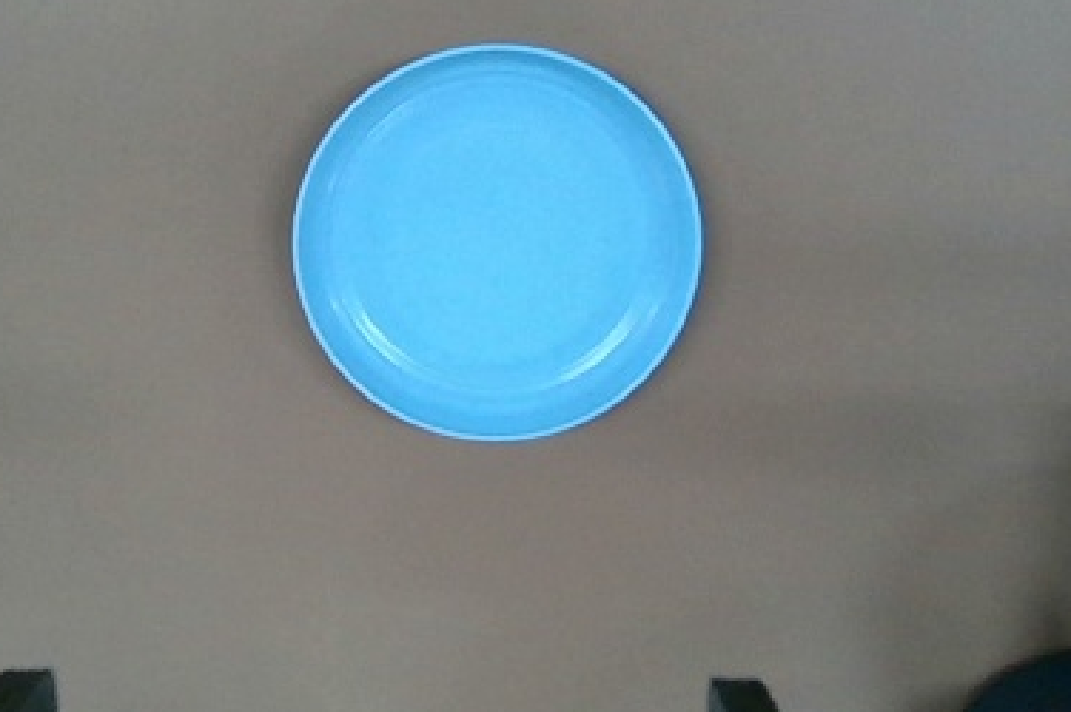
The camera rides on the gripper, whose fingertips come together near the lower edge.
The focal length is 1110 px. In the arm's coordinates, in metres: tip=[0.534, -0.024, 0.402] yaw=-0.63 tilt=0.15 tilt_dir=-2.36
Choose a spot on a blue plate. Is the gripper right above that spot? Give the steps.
Blue plate: at (499, 206)
Spot straight below the gripper: (453, 217)
Offset right in the picture ≈ 0.022 m
Offset up in the picture ≈ 0.005 m
Picture right, in the arm's axes = (cos(yaw), sin(yaw)) = (cos(-0.63), sin(-0.63)) = (0.808, -0.589)
Picture up, in the arm's axes = (-sin(yaw), cos(yaw)) = (0.589, 0.808)
Move = offset right × picture right + offset up × picture up = 0.022 × (0.808, -0.589) + 0.005 × (0.589, 0.808) = (0.021, -0.009) m
Target = tip + move = (0.534, -0.024) + (0.021, -0.009) = (0.555, -0.033) m
Distance to move = √(0.021² + (-0.009)²) = 0.023 m
Lined up (within 0.02 m)? 0.023 ≥ 0.02, so no
